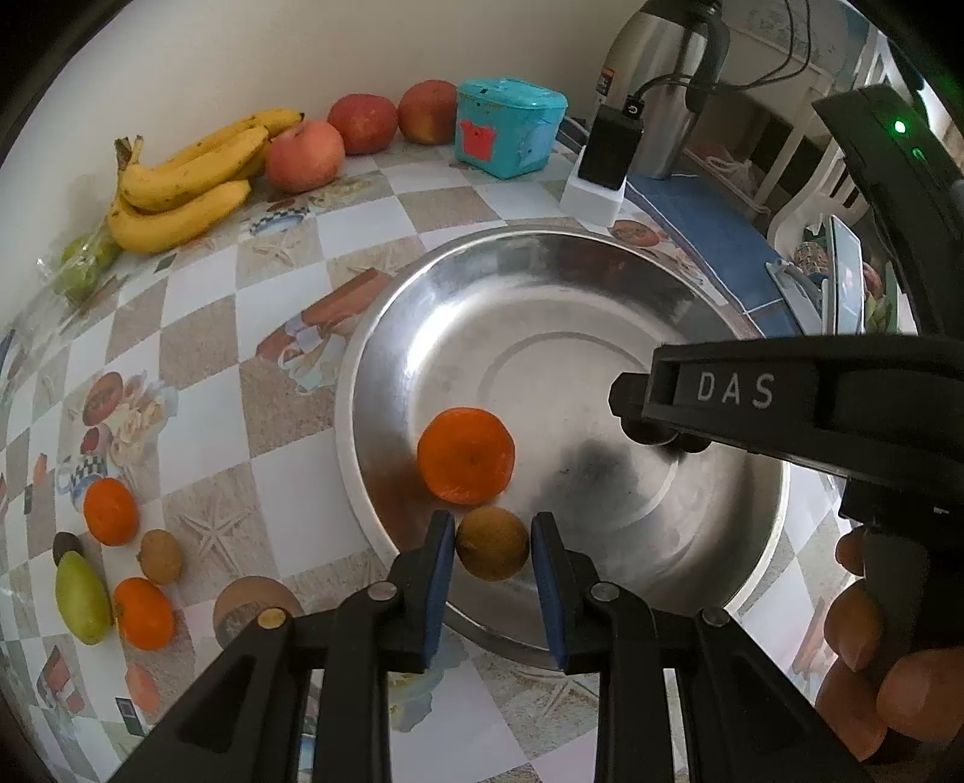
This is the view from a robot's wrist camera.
i want the round brown fruit at pixel x=493, y=536 where the orange at pixel x=467, y=450 is. how far left/right, up/down and forward/back in camera terms?
Answer: Left: 0.01 m / up: 0.03 m / forward: 0.03 m.
Estimate the width of the orange at pixel x=467, y=450: is it below 0.02 m? Answer yes or no.
Answer: No.
